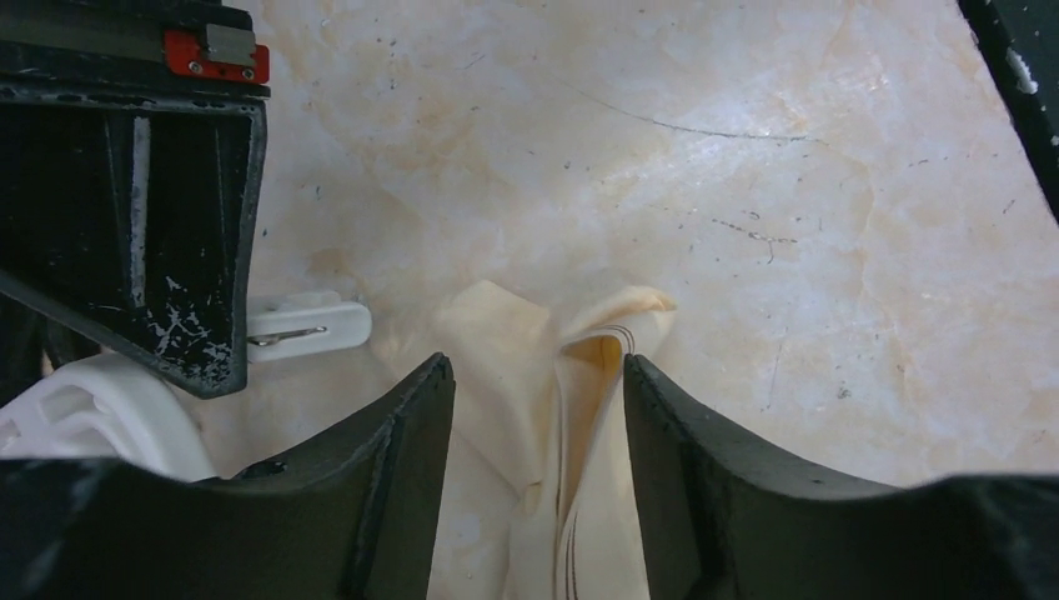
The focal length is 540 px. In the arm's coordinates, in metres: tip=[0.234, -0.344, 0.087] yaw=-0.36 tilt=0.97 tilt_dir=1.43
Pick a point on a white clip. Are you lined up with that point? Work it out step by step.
White clip: pixel (302, 324)
Going straight down, the gripper lands at: (582, 361)
Error right in the image ≈ -0.072 m
Error up in the image ≈ 0.012 m
Image right, in the arm's axes = (cos(yaw), sin(yaw)) = (cos(-0.36), sin(-0.36)) = (0.936, -0.352)
Image up, in the arm's axes = (-sin(yaw), cos(yaw)) = (0.352, 0.936)
Move = error right × image right + error up × image up = -0.072 × (0.936, -0.352) + 0.012 × (0.352, 0.936) = (-0.063, 0.037) m
New position = tip + move = (0.234, -0.344) + (-0.063, 0.037) = (0.171, -0.307) m
Distance to move = √((-0.063)² + 0.037²) = 0.073 m
Lined up (within 0.02 m)? 0.073 ≥ 0.02, so no
